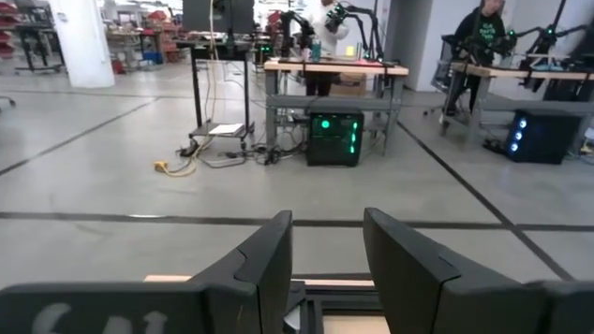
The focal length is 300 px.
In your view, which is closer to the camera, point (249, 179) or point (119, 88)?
point (249, 179)

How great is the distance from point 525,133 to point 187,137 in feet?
10.95

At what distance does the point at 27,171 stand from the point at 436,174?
3333 mm

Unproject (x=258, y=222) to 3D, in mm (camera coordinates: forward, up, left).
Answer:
(1887, -343, 241)

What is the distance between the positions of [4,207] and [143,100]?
9.342 ft

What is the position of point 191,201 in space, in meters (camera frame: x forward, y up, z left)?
(2.082, -0.238, 0.723)

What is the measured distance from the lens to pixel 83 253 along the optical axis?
1.58m

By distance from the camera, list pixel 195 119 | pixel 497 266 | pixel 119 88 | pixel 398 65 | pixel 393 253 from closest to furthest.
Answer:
pixel 393 253, pixel 497 266, pixel 398 65, pixel 195 119, pixel 119 88

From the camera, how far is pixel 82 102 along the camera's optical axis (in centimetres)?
426.3

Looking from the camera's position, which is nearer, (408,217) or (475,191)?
(408,217)

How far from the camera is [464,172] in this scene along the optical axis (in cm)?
268.0

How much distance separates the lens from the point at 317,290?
0.29 metres

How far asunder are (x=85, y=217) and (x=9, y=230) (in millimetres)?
367

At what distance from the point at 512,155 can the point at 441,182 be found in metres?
1.11

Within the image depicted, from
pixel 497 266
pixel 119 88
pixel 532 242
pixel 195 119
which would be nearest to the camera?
pixel 497 266

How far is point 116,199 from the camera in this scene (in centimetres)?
207.2

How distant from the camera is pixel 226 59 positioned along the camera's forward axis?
8.772 ft

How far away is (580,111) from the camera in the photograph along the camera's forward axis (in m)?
2.81

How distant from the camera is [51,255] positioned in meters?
1.55

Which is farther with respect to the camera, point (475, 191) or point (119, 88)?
point (119, 88)

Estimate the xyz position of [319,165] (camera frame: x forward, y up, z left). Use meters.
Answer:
(2.687, 0.016, -0.203)

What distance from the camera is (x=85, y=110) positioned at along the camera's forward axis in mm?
3909

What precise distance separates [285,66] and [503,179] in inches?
82.74
